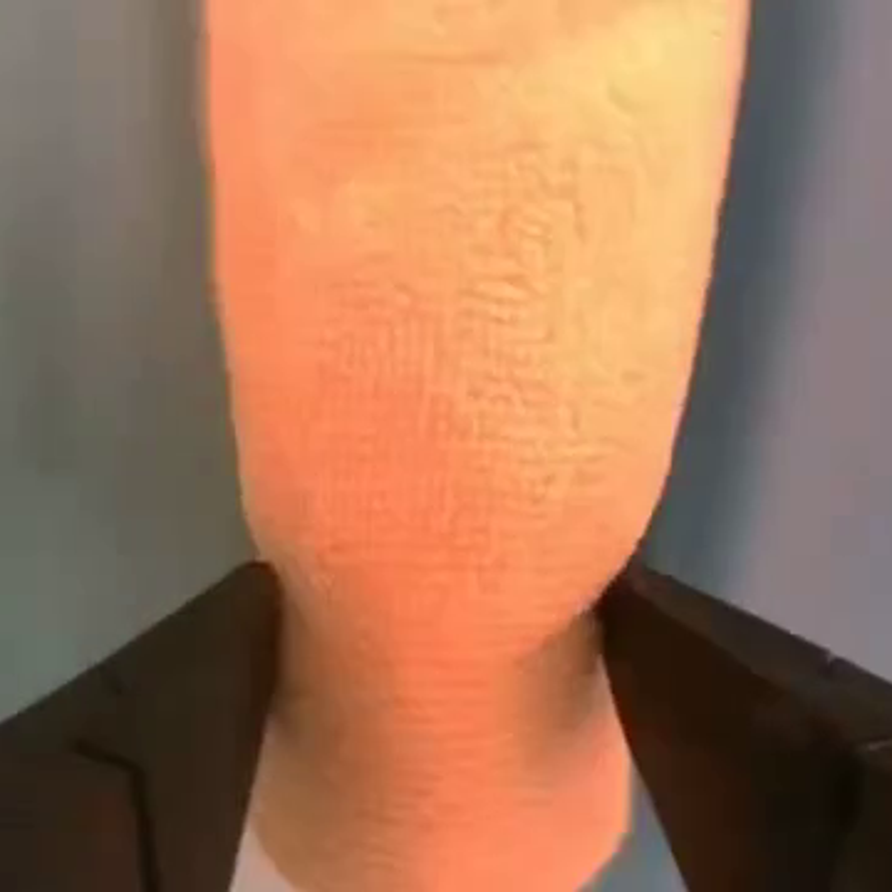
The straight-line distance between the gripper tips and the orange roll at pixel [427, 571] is 19 mm.
